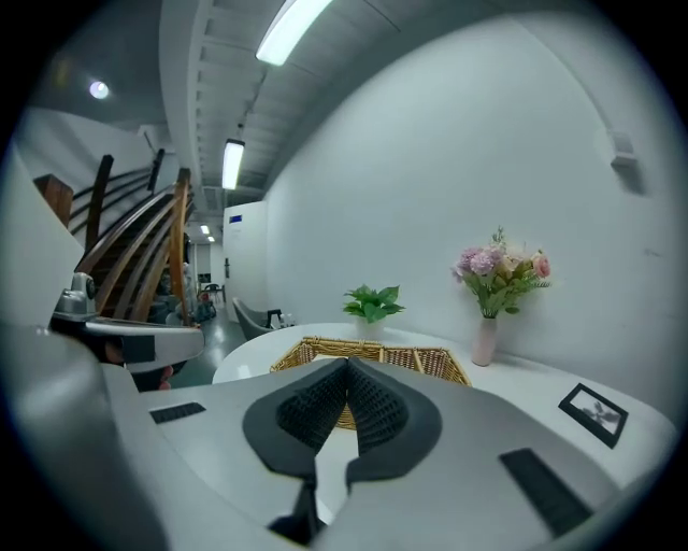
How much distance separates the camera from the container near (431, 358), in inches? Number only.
11.5
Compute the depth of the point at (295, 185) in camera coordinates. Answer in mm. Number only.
1527
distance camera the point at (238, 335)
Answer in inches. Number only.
93.0
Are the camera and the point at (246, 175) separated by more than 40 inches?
yes
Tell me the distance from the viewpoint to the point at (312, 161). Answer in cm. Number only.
122.8
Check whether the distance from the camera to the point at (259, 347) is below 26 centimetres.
no
